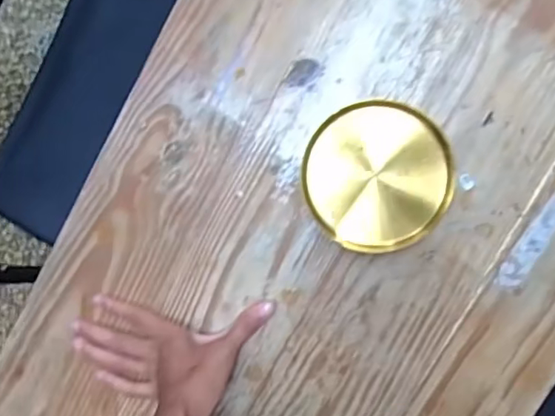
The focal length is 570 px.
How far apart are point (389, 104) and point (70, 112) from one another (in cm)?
48.3

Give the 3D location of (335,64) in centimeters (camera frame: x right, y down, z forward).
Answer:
(5.6, -13.8, 54.7)

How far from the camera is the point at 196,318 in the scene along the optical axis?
58.4 centimetres

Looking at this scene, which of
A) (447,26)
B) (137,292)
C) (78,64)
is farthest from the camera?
(78,64)

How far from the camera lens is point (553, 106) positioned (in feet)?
1.72

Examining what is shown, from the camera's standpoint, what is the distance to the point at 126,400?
1.991 feet

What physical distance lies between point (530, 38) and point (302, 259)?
0.969 ft

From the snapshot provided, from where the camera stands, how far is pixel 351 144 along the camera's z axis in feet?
1.81

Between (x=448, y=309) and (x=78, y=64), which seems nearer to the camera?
(x=448, y=309)

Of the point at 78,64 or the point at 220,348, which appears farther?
the point at 78,64

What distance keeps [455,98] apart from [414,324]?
22.1 centimetres

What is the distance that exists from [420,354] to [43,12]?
99.0 cm

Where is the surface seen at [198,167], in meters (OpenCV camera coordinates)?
(-0.079, -0.040, 0.572)

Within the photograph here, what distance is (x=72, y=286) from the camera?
59.9 cm

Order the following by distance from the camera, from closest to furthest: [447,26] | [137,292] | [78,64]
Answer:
[447,26], [137,292], [78,64]

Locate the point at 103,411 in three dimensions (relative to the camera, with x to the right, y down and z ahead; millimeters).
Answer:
(-186, 217, 608)

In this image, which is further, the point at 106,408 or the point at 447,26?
the point at 106,408

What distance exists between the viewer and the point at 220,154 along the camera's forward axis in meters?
0.57

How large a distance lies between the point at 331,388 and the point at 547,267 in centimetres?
23.9

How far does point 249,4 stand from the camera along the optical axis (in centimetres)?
54.8

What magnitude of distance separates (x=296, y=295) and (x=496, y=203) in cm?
21.2

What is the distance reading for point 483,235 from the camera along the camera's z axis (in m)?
0.54

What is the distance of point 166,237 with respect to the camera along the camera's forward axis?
583mm
